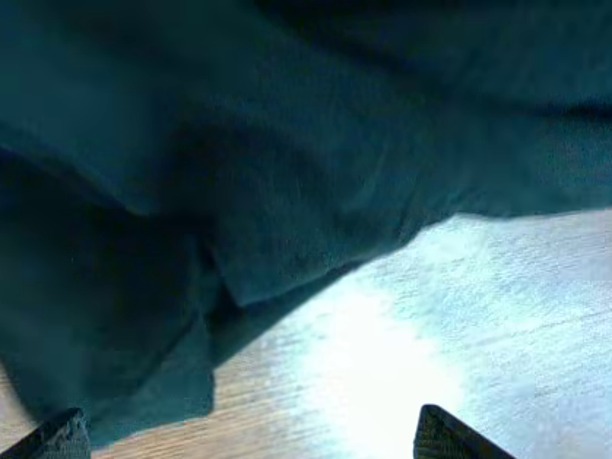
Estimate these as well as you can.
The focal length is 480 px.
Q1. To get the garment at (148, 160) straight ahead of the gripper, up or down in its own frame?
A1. It's up.

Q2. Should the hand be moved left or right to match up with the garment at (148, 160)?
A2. The garment at (148, 160)? left.

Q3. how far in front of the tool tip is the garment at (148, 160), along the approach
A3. 2.3 inches along the approach axis.

